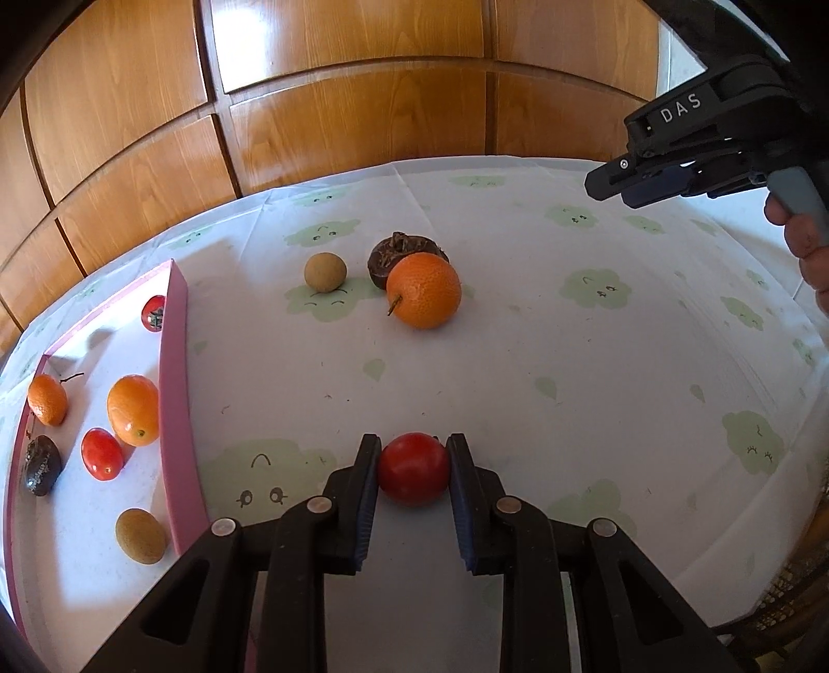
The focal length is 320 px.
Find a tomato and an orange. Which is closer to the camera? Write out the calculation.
Tomato: pixel (413, 468), depth ≈ 10.0 cm
Orange: pixel (421, 286), depth ≈ 14.9 cm
Comparison: 10.0 < 14.9
Closer: tomato
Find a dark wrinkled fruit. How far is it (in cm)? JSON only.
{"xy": [398, 246], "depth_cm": 18.9}
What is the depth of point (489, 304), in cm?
18.2
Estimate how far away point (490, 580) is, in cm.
8.9
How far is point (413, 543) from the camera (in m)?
0.101
